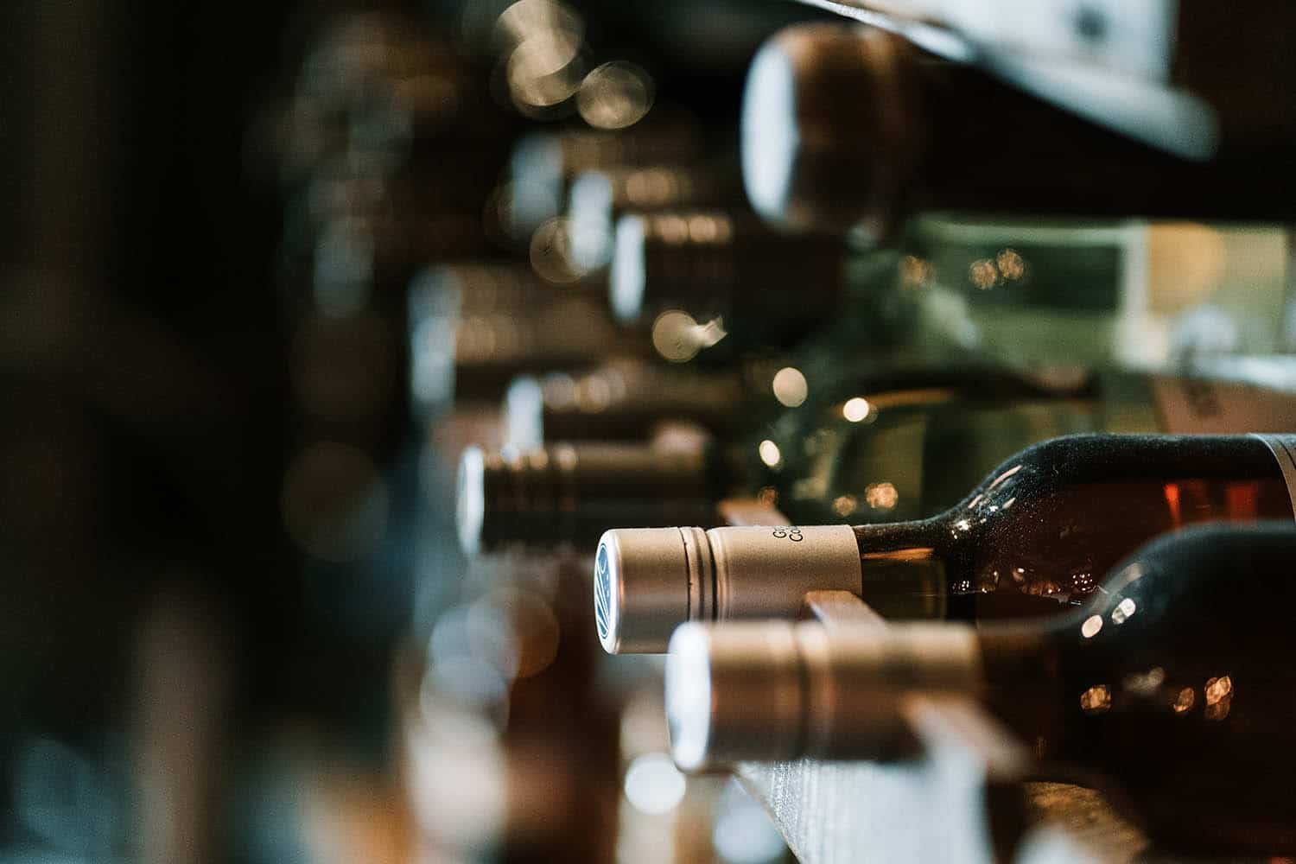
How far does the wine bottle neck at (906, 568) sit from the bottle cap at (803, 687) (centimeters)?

The distance separating the bottle cap at (803, 687) and the wine bottle neck at (906, 568) is roughly 10.3 centimeters.

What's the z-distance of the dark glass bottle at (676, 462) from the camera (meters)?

The z-distance from the camera to the dark glass bottle at (676, 462) is 0.601 meters.

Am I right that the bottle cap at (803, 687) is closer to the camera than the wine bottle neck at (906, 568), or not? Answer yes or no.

yes

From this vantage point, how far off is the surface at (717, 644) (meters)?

The camera sees the surface at (717, 644) at a depth of 0.406 meters.

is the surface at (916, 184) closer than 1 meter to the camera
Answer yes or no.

yes

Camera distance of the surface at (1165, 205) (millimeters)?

From the viewpoint of this photo, the surface at (1165, 205) is 628 millimeters away.

